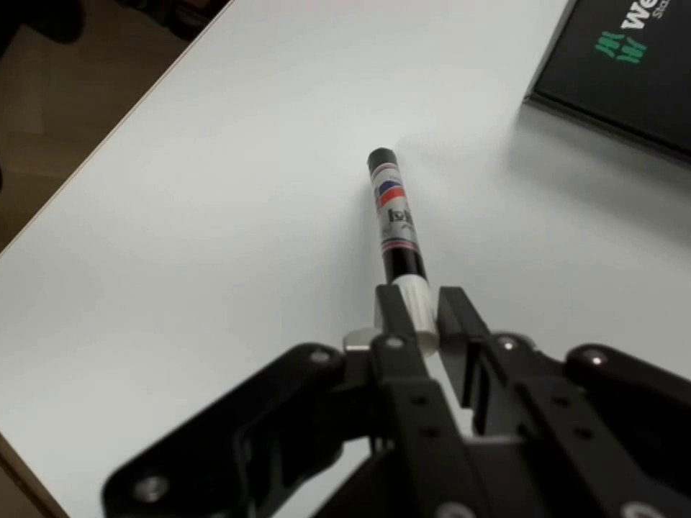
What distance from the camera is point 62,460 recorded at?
15.03 inches

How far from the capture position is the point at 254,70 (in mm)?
310

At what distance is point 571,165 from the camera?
11.20 inches

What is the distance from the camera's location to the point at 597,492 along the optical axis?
0.074 m

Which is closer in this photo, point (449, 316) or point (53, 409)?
point (449, 316)

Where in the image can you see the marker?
(396, 216)

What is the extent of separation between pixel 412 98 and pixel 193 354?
0.213 metres

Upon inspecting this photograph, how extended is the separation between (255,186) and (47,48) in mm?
1054

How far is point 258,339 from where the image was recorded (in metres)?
0.337

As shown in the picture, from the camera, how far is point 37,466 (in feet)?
1.266

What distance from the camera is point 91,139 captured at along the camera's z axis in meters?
1.114

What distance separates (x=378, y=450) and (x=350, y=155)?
226 millimetres

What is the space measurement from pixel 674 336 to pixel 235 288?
0.823 ft

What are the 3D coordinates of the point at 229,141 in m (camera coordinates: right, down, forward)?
(-0.071, -0.072, 0.319)

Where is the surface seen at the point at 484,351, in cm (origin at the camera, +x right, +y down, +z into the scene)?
(3.3, 2.2, 12.7)

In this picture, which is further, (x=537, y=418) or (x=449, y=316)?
(x=449, y=316)

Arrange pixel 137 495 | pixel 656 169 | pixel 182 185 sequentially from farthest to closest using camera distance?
pixel 182 185
pixel 656 169
pixel 137 495

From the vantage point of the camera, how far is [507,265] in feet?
0.982
